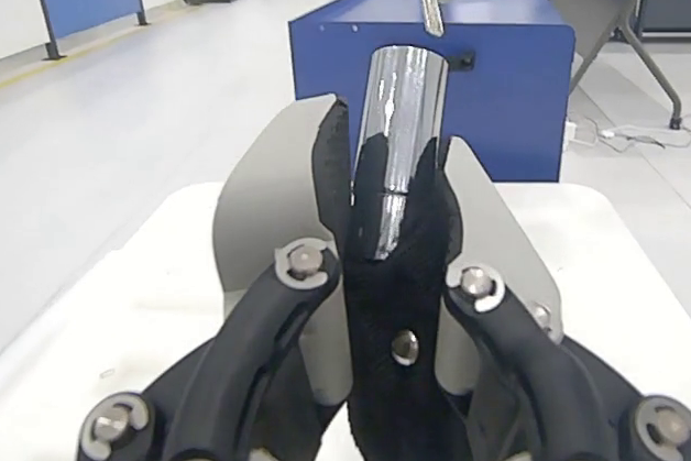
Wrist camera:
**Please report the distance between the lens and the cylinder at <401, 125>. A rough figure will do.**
12cm

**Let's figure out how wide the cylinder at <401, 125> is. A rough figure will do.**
2cm

